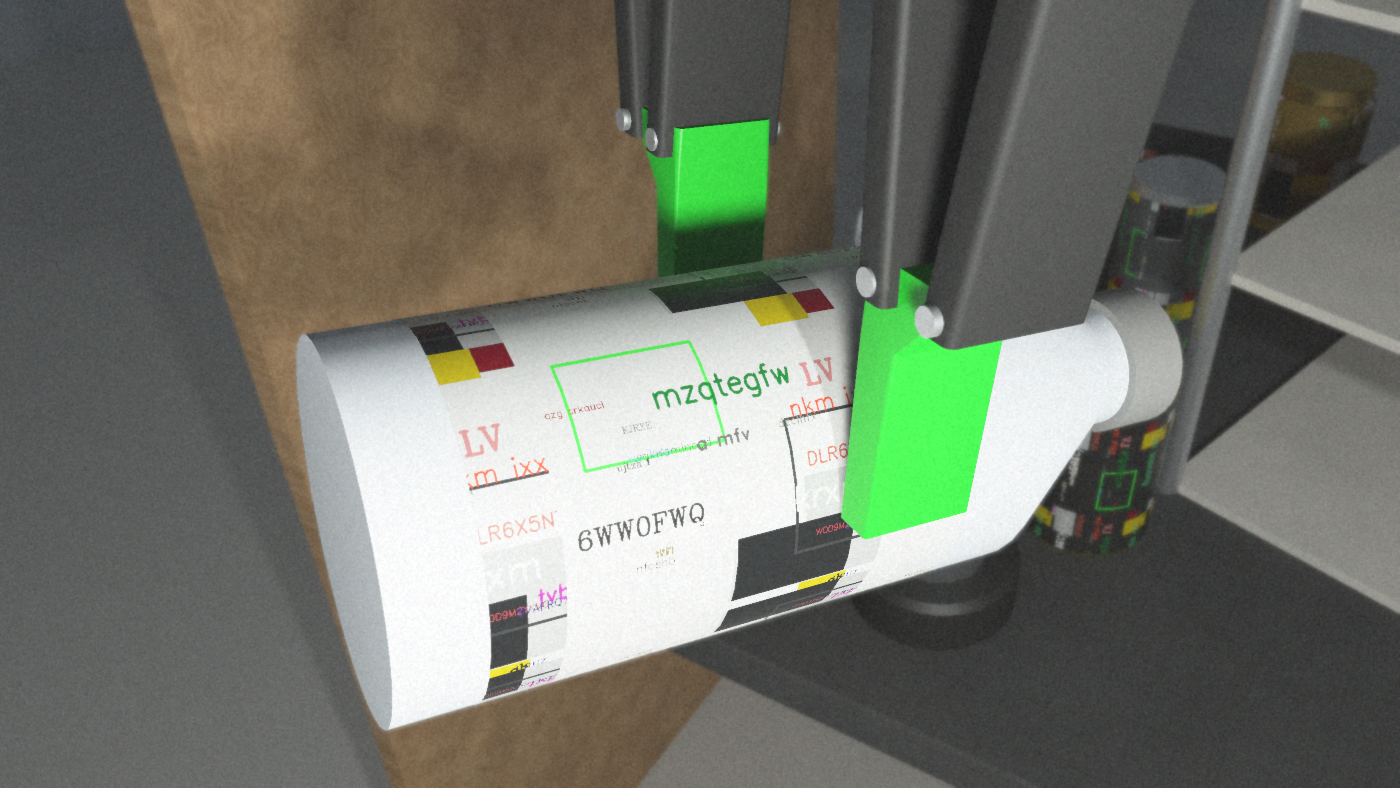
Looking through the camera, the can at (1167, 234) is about 791 mm away.
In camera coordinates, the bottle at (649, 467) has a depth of 190 mm.
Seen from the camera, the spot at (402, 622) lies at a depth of 176 mm.
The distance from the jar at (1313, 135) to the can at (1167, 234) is 208 mm.
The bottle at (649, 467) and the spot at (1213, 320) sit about 553 mm from each other.
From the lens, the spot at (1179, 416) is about 704 mm away.
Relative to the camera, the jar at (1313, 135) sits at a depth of 903 mm.
